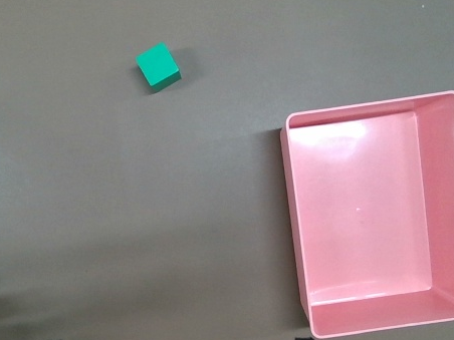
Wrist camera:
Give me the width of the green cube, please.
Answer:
4.7 cm
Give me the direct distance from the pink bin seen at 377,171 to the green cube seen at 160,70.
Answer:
37.8 cm
